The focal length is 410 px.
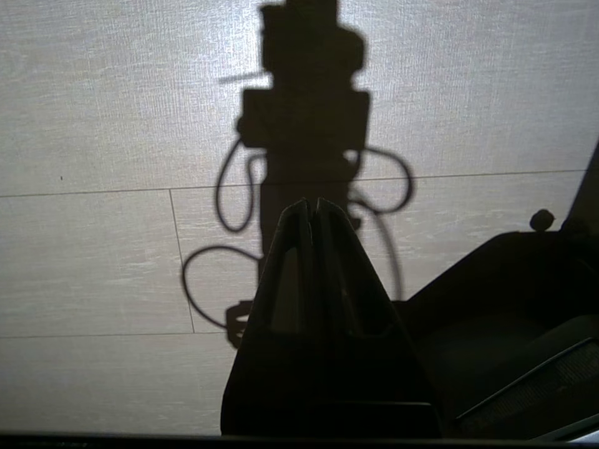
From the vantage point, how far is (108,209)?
0.441 metres

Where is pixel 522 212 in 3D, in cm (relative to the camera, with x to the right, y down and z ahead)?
(24.7, -1.3, 46.3)

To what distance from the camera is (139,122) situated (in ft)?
1.332

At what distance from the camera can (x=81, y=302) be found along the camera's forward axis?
0.489m

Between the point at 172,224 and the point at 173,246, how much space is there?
0.027 m

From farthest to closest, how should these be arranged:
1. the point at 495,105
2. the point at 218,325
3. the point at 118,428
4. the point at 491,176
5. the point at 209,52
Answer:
1. the point at 118,428
2. the point at 218,325
3. the point at 491,176
4. the point at 495,105
5. the point at 209,52

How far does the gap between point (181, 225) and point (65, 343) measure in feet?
0.799

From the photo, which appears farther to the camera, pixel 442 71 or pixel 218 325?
pixel 218 325

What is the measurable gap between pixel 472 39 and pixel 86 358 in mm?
588

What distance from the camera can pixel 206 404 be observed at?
1.836 ft

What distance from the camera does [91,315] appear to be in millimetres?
497

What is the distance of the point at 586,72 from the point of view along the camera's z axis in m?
0.407

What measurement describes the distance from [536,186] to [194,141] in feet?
1.213

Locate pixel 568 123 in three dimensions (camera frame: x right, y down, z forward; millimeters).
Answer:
(272, -102, 425)

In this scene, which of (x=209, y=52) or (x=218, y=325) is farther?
(x=218, y=325)

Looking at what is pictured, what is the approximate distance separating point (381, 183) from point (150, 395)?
0.425m

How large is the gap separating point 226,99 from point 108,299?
11.33 inches

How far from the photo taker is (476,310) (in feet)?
1.672

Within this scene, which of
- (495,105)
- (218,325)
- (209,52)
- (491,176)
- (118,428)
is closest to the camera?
(209,52)

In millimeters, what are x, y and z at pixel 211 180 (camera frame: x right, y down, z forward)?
(-95, -48, 433)

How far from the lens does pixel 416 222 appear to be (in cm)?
46.3

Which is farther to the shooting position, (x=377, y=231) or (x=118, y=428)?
(x=118, y=428)

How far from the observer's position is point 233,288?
0.486 meters
